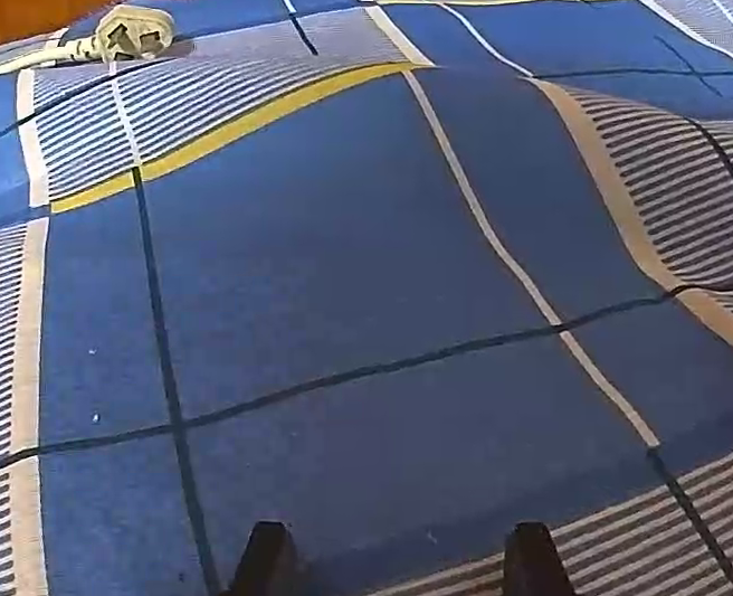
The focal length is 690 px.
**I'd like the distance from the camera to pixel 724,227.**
0.184 m

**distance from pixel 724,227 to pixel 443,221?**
0.085 m

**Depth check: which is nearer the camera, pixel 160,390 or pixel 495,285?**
Pixel 160,390

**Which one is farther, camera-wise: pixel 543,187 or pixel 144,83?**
Pixel 144,83

